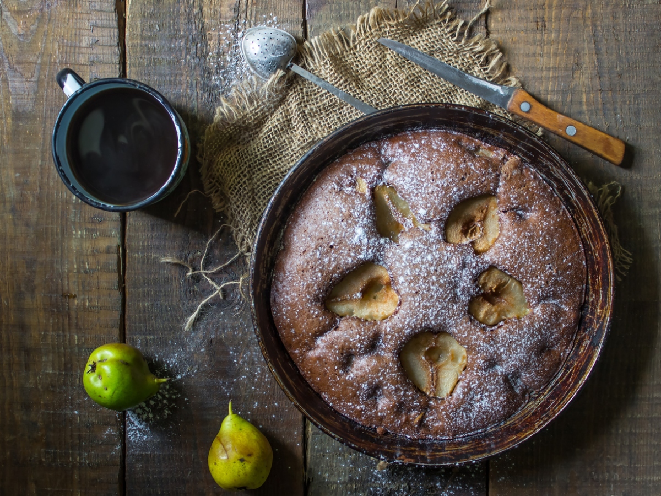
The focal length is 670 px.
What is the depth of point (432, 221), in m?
0.436
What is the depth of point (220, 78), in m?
0.517
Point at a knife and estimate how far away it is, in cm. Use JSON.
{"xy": [519, 105], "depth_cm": 47.6}
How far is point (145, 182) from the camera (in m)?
0.485
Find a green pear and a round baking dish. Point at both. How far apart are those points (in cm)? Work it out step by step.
Green pear: at (239, 455), depth ~ 49.0 cm
Round baking dish: at (538, 400), depth ~ 46.4 cm
Gap across the image ~ 21.6 cm
Depth gap = 49.0 - 46.4 = 2.6 cm
Total distance = sqrt(gap across the image**2 + depth gap**2) = sqrt(21.6**2 + 2.6**2) = 21.8 cm
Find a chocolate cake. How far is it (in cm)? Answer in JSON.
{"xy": [429, 285], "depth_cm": 43.3}
